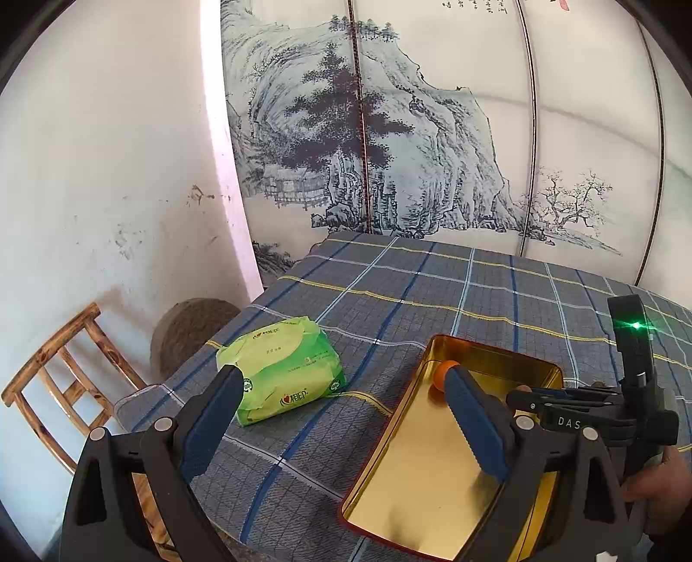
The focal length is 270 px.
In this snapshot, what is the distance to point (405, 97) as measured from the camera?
1.859 ft

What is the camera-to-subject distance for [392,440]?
24.3cm

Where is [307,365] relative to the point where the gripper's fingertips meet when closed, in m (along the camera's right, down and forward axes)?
(-0.040, 0.042, 0.151)

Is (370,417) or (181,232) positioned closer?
(370,417)

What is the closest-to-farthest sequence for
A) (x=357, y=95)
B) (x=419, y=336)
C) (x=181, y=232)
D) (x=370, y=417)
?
(x=370, y=417)
(x=419, y=336)
(x=357, y=95)
(x=181, y=232)

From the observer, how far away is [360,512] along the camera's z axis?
0.592 feet

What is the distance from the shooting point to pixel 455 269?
21.30 inches

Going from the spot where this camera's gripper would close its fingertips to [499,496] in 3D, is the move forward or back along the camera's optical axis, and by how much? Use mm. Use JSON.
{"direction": "back", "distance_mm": 89}

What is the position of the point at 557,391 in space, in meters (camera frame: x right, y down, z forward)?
(0.213, 0.097, 0.189)

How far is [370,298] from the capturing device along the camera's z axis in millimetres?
466

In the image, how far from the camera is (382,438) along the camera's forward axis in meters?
0.205

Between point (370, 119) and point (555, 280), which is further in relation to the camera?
point (370, 119)

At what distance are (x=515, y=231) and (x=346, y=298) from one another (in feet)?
1.889

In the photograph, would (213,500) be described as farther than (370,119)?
No

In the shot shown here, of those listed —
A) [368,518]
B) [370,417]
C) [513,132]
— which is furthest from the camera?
[513,132]

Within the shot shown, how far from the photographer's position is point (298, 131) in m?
0.716

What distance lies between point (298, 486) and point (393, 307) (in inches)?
12.53

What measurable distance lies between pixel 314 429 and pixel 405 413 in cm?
10.2

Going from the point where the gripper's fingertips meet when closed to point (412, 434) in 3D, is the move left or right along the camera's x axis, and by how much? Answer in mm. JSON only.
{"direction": "right", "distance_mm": 72}

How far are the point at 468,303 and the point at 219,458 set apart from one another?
43.6cm

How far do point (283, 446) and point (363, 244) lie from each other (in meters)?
0.545

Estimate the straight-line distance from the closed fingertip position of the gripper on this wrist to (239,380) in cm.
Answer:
5.2

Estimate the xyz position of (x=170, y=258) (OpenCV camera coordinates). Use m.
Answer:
(-0.605, -0.125, 0.778)

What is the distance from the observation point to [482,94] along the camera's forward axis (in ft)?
1.602

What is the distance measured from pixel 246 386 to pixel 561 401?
0.306m

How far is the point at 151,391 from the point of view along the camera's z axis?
295mm

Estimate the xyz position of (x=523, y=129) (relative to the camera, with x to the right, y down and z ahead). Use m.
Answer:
(0.489, -0.449, 0.496)
